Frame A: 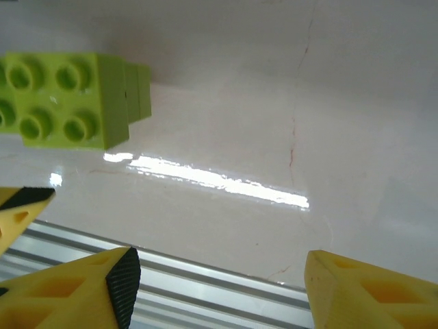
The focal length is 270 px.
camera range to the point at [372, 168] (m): 0.202
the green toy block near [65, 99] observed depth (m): 0.087
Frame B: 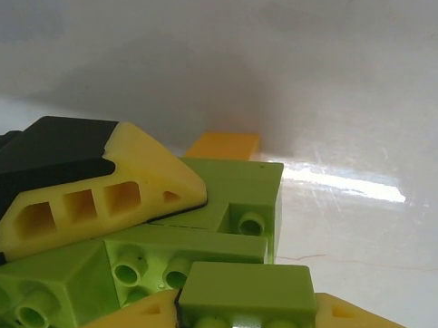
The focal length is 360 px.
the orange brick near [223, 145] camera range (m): 0.181
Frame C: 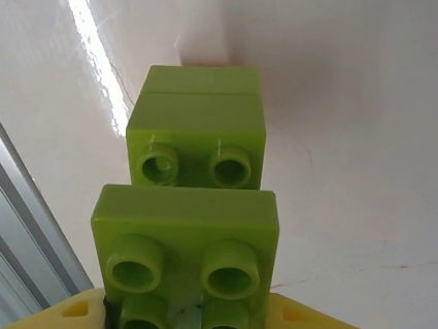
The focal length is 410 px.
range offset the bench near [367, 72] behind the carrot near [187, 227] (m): 0.100
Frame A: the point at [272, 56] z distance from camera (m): 0.188
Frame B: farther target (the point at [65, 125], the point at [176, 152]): point at [176, 152]
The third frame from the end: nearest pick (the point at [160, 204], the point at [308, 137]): point at [308, 137]
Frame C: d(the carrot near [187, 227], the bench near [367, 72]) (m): 0.129
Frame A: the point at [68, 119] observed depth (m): 0.087
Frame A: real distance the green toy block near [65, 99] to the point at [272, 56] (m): 0.145
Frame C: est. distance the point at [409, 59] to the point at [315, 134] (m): 0.047
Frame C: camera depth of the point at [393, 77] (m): 0.171
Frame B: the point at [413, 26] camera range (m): 0.154
